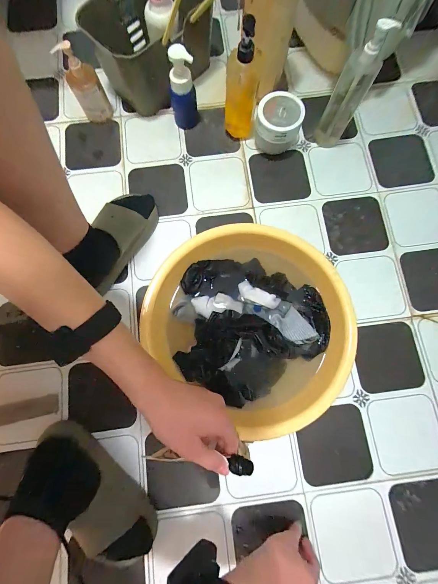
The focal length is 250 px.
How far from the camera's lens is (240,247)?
1.575 feet

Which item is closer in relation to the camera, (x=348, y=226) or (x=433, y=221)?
(x=348, y=226)

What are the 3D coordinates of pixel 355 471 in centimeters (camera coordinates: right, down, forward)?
(26.5, 34.9, 48.6)

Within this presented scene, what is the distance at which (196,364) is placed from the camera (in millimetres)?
456

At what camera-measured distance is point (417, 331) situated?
53.3 cm

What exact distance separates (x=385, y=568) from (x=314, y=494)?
0.159 meters

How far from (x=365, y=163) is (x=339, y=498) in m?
0.747

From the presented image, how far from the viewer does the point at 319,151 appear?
631 millimetres

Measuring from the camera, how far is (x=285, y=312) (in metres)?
0.461

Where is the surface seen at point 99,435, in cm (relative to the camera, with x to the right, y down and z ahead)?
(-23.5, 28.4, 49.4)

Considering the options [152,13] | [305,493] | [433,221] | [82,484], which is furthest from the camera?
[433,221]

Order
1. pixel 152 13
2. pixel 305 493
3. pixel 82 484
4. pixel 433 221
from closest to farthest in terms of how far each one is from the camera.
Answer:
1. pixel 82 484
2. pixel 305 493
3. pixel 152 13
4. pixel 433 221

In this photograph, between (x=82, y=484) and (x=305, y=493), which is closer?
(x=82, y=484)

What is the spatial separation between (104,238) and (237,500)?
55.4 cm

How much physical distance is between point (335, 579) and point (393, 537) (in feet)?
0.419

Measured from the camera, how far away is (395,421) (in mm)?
499

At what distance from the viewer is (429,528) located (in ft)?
1.520

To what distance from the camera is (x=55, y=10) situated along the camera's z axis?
0.780 meters

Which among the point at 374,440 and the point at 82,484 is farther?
the point at 374,440

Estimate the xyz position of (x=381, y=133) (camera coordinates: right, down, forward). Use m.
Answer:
(0.403, -0.392, 0.619)

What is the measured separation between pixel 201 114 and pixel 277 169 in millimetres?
246

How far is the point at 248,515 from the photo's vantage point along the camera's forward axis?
463mm

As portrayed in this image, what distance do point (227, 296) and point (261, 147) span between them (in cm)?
38.2
